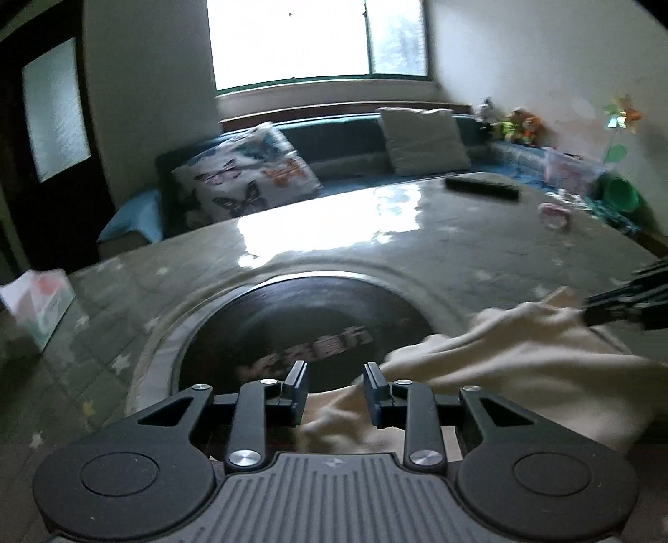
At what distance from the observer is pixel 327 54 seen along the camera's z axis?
207.1cm

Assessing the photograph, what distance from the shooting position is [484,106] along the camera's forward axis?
1.895 metres

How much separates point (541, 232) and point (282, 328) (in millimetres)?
406

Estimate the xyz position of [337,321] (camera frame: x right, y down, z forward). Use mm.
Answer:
(3, 26, 279)

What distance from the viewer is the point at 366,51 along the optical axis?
7.008 feet

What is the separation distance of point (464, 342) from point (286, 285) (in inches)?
7.65

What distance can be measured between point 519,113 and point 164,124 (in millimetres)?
2368

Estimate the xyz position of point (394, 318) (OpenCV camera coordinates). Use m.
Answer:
(0.054, 0.022, 0.277)

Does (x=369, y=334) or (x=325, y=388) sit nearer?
(x=325, y=388)

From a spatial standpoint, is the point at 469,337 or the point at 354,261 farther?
the point at 354,261

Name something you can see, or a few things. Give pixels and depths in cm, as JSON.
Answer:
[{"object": "dark round inset", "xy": [301, 329], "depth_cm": 27.5}]

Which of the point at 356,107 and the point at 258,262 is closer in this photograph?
the point at 258,262

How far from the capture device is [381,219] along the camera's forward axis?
451mm

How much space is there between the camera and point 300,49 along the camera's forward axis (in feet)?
6.469

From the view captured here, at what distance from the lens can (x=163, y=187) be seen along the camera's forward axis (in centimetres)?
142.2

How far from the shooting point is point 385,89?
7.489 feet

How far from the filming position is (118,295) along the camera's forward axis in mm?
341

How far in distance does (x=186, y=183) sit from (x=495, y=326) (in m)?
1.499
